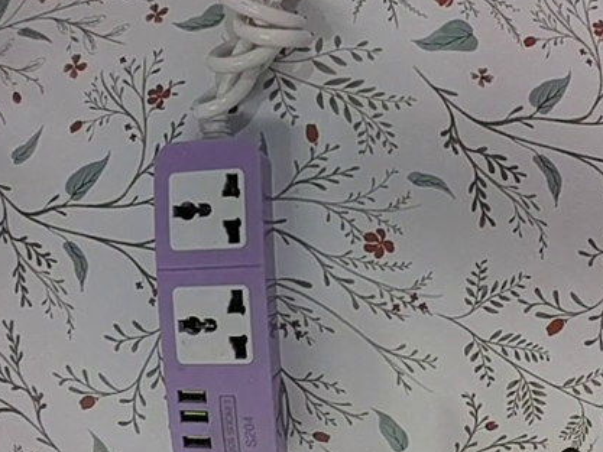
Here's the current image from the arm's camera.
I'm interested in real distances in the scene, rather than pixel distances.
Any idea how far point (595, 296) is from point (558, 221)?
Answer: 1.8 inches
Locate a purple power strip with one point. Answer unknown if you can't see it.
Answer: (217, 327)
